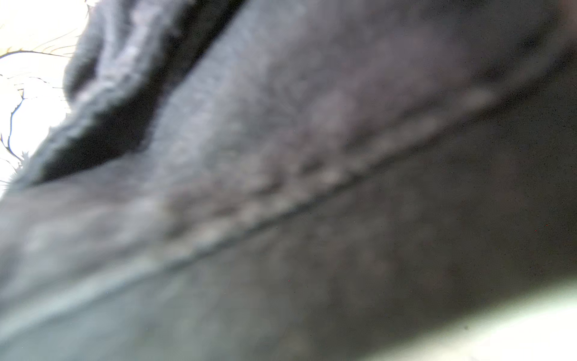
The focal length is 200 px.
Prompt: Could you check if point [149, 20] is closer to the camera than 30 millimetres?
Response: No.

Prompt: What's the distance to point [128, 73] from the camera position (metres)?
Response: 0.056

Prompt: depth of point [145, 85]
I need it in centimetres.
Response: 5.6

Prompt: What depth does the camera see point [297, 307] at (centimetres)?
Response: 5.8

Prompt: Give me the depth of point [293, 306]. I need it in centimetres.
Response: 5.8

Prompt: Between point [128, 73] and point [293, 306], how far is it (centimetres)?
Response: 7.7

